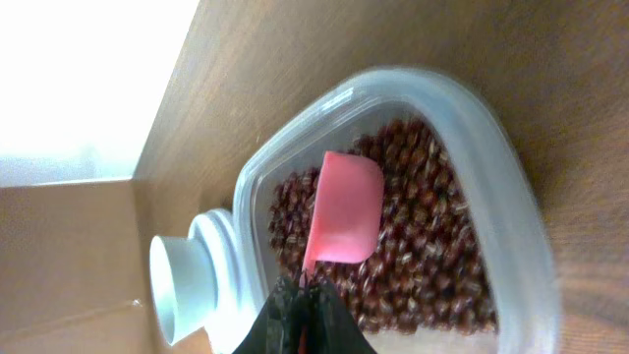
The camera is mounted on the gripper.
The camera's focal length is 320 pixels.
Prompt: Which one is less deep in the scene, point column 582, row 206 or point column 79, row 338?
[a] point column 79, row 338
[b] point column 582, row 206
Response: b

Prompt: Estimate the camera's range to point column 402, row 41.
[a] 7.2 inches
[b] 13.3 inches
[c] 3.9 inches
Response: a

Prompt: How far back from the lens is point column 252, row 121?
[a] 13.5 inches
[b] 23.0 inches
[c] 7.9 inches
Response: a

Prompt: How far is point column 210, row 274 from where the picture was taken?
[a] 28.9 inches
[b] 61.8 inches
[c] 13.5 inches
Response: c

